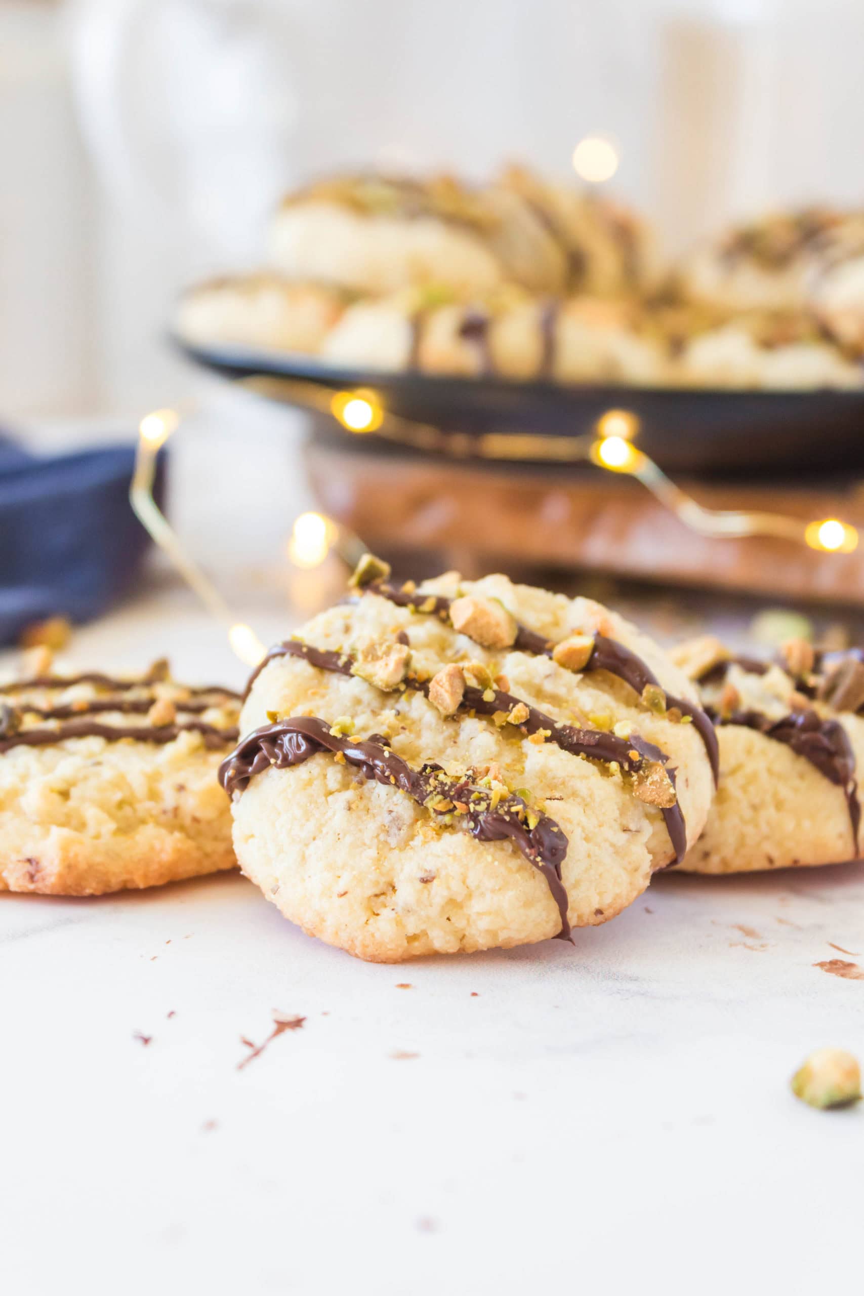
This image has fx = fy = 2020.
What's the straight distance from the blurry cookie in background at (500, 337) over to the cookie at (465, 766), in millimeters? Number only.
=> 147
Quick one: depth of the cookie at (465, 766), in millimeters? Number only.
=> 260
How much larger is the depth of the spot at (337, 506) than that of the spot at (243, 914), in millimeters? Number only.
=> 167
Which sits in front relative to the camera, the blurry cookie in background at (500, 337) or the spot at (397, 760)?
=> spot at (397, 760)
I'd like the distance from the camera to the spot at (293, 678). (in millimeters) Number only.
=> 272
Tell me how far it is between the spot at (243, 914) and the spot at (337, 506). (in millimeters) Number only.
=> 181
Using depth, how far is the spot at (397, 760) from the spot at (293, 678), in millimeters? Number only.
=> 22
